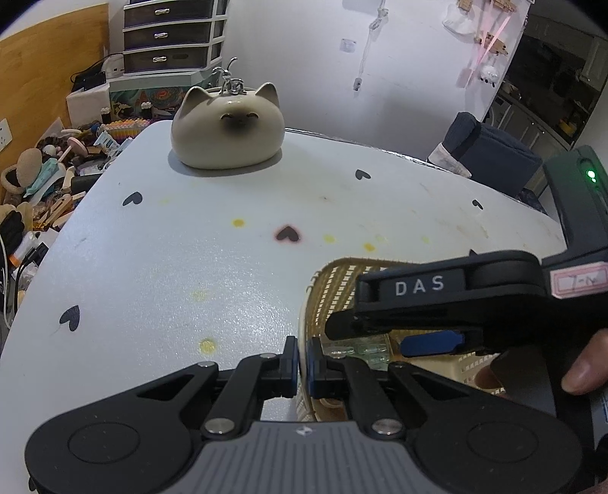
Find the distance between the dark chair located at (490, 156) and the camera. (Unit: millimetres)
669 millimetres
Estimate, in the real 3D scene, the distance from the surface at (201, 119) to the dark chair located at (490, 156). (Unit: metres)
0.806 metres
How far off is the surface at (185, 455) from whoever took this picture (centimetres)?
4.8 centimetres
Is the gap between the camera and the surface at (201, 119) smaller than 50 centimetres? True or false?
True
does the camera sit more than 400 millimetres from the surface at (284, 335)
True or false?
False
